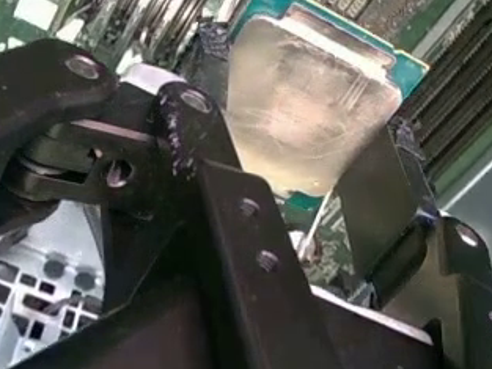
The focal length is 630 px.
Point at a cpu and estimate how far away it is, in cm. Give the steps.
Position in the image: (312, 104)
Opposite edges: (229, 55), (368, 138)
Size in pixels = sqrt((368 - 229)**2 + (138 - 55)**2) = 162 px
Physical size ~ 4.0 cm
Distance from the camera = focal length * physical size / size in pixels = 630 * 4.0 / 162 = 15.6 cm
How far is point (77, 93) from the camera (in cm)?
9.8
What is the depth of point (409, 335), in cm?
9.1
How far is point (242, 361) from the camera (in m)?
0.065
